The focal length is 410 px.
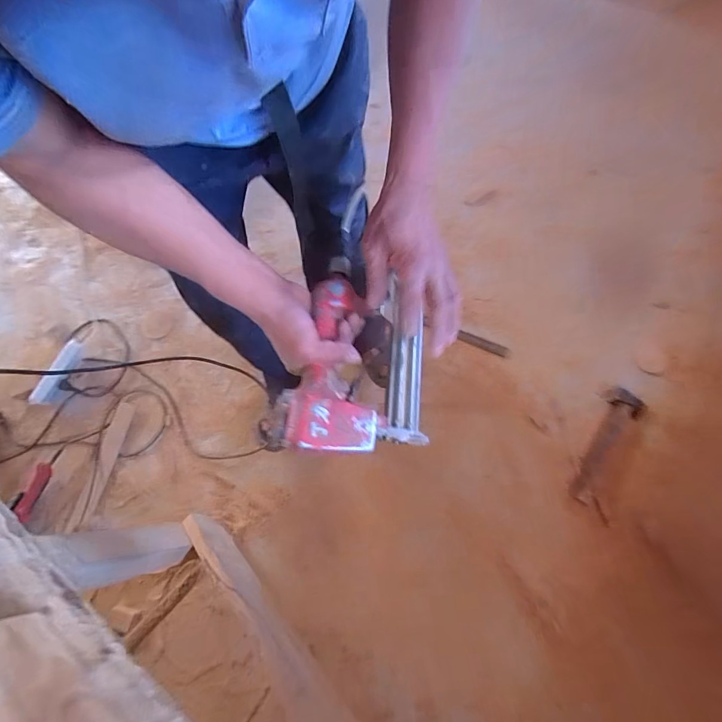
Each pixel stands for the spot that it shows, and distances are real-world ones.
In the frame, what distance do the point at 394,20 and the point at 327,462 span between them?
0.903 meters

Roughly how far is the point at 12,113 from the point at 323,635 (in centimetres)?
103.5

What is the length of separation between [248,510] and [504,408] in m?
0.744

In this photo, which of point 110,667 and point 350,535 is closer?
point 110,667

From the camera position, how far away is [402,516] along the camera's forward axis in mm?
1006

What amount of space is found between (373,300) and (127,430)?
1.028 metres

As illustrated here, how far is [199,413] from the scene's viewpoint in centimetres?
117.7

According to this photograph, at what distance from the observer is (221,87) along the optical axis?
303 millimetres

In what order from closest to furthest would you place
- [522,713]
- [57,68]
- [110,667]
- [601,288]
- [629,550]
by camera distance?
[57,68] → [110,667] → [522,713] → [629,550] → [601,288]

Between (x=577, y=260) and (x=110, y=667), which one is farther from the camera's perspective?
(x=577, y=260)

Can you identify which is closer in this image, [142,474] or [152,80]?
[152,80]

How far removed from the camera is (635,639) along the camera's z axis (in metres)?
0.919

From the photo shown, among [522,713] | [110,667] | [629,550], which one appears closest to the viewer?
[110,667]

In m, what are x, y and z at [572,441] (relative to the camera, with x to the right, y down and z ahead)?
(0.567, 0.215, 1.087)

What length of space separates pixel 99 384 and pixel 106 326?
194 millimetres

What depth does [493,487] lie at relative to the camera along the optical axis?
105.6 cm

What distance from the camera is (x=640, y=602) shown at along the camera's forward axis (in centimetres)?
94.5

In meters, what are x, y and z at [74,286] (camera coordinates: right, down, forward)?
(-0.947, -0.246, 1.342)

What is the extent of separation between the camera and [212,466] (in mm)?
1113

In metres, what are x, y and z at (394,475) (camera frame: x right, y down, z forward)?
(0.085, 0.292, 1.036)

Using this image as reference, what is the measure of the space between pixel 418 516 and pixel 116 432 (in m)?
0.873

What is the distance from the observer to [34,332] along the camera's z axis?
128.6 centimetres

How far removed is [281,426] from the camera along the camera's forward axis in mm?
411
